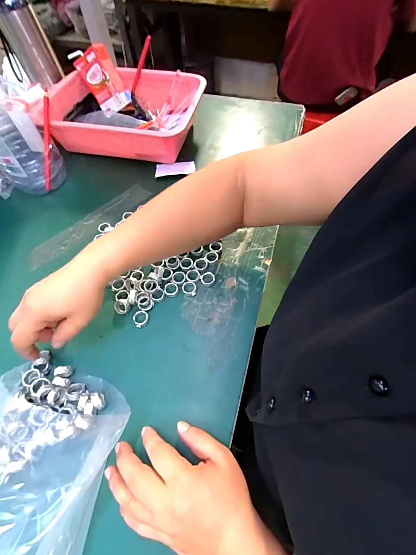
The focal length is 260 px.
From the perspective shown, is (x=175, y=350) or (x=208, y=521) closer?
(x=208, y=521)

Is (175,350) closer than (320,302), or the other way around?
(320,302)

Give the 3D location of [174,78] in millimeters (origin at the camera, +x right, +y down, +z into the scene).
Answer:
(-68, -407, 529)

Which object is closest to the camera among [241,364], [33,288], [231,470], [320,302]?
[320,302]

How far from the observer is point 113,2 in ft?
3.77

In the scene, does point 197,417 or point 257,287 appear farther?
point 257,287

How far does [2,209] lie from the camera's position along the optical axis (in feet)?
1.55

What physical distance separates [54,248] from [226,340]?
0.31 metres

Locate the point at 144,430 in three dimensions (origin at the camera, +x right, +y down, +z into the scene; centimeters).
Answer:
(-6.7, 16.2, 27.3)

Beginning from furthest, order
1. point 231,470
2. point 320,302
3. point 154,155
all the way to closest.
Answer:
1. point 154,155
2. point 231,470
3. point 320,302

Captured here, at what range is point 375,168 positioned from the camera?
0.18 meters

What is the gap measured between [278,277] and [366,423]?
1.09 metres

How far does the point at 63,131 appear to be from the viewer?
1.537 ft

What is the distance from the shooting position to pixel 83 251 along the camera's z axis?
0.939ft

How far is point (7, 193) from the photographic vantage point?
1.583ft

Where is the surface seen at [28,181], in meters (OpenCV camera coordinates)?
(-0.324, -0.174, 0.466)

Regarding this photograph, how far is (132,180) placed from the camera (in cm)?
49.9

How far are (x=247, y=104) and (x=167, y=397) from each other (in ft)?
2.20

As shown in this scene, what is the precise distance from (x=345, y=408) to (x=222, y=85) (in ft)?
7.28

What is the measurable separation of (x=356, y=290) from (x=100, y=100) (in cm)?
64.0

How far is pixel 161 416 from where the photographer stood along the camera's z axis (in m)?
0.29

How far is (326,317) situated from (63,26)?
1925 mm

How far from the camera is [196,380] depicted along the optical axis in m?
0.31
